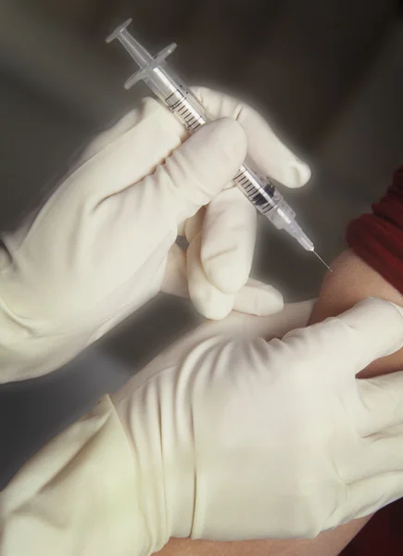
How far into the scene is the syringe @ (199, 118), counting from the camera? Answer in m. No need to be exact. 0.31 m or so.
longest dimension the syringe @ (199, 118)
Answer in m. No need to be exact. It measures roughly 0.13 m.
